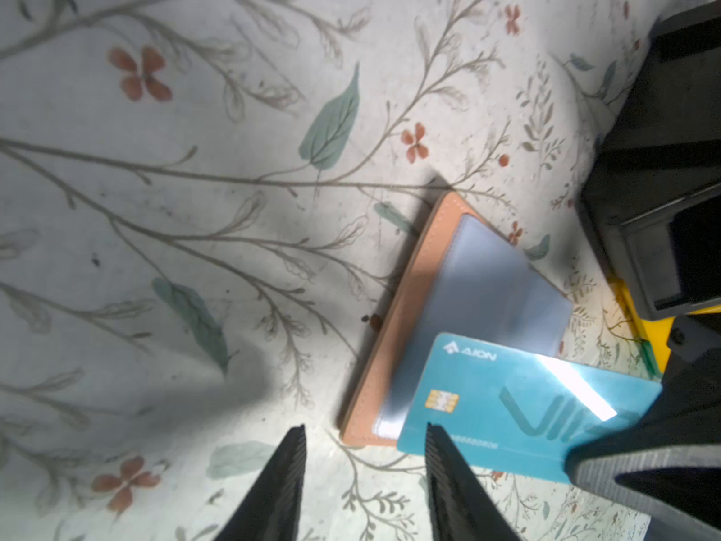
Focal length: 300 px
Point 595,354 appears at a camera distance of 26.1 centimeters.
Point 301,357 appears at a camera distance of 10.9 centimeters.
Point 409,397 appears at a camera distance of 12.7 centimeters.
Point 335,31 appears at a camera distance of 9.5 centimeters.
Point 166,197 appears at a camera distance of 8.0 centimeters.
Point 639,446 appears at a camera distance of 10.7 centimeters.
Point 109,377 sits 8.1 centimeters from the camera.
